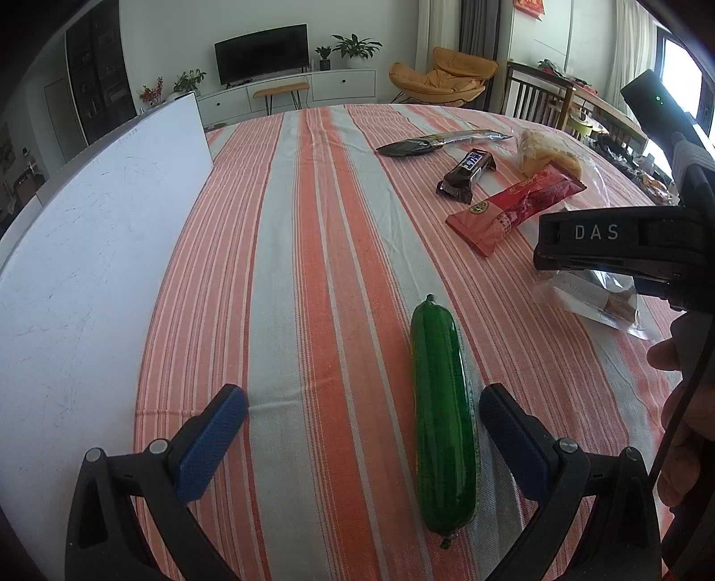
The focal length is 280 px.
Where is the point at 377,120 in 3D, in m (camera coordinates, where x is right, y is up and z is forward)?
(0.024, 0.269, 0.331)

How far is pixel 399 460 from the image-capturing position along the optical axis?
0.096 m

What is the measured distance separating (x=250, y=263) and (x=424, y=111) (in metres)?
0.428

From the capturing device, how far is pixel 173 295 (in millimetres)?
146

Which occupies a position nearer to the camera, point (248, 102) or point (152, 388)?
point (152, 388)

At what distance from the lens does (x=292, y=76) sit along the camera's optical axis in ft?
5.700

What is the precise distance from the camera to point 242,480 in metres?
0.089

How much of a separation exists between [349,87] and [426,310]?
2.716 m

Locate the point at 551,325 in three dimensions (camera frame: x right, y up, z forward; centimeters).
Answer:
(10.9, -1.0, 13.0)

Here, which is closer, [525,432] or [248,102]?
[525,432]

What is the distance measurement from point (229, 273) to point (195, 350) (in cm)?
5.3

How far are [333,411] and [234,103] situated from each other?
277.3cm

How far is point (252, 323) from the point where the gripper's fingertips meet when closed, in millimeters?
62

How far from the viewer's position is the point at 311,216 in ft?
0.609

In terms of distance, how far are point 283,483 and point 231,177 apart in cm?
26.8

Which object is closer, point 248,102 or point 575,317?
point 575,317

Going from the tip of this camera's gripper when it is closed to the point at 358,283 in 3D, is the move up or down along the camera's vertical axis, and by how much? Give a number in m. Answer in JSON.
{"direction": "up", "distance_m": 0.048}

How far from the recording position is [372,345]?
0.127 m

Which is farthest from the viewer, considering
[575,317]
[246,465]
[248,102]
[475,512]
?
[248,102]

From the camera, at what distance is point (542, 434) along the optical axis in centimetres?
6.6

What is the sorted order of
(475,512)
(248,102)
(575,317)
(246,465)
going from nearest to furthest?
(475,512) < (246,465) < (575,317) < (248,102)

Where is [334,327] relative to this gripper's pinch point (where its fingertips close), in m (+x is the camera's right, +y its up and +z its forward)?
(-0.013, 0.025, 0.002)

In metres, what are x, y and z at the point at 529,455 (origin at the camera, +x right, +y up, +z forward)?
(0.051, -0.045, 0.063)

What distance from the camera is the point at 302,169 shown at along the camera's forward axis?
9.17 inches

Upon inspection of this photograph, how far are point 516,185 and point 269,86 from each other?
262.9 cm

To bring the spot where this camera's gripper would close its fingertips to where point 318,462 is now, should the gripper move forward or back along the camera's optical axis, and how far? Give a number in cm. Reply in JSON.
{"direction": "back", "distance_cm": 3.5}

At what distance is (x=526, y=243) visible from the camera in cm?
17.2
